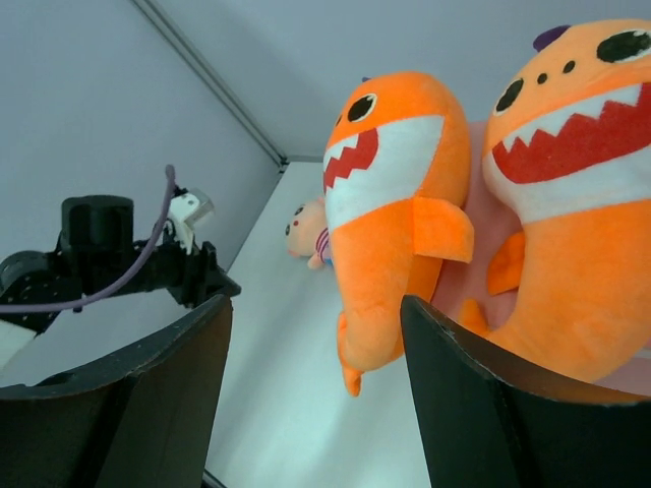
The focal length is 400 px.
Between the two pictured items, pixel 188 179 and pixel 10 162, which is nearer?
pixel 10 162

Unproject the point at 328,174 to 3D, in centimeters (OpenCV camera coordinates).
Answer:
(0.2, -4.8, 26.3)

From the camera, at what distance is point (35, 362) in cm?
75.3

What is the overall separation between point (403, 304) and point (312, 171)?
886mm

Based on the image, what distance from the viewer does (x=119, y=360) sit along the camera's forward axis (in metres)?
0.084

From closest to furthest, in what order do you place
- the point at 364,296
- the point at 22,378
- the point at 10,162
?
the point at 364,296, the point at 10,162, the point at 22,378

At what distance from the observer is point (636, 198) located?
0.571 feet

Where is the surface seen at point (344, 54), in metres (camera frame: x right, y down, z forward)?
(0.033, -0.337, 0.693)

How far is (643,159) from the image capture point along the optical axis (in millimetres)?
171

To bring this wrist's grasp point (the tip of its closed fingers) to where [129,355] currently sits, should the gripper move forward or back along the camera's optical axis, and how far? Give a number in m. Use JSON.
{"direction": "back", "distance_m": 0.062}

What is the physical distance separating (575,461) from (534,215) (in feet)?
0.585

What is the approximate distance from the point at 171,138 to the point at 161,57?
0.551ft

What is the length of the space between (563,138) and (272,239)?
2.607ft

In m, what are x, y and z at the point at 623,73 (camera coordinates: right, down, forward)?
(0.133, -0.078, 0.176)

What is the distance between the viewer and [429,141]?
231 millimetres

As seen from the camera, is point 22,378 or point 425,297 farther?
point 22,378

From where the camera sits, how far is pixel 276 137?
104.5cm

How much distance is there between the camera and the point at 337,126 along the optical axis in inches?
10.70

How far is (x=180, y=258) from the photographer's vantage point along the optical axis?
507mm

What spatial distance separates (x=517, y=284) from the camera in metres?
0.241

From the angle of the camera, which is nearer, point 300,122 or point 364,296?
point 364,296

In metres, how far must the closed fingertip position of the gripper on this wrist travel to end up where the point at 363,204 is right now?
0.106

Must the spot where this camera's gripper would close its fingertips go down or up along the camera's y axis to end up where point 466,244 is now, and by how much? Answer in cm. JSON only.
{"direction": "up", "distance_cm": 2.2}

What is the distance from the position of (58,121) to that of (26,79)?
0.076m

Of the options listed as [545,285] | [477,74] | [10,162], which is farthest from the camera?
[10,162]

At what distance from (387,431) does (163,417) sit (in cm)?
57.9

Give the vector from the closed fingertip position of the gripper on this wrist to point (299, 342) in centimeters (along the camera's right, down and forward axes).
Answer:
(-4.5, 15.9, 60.6)
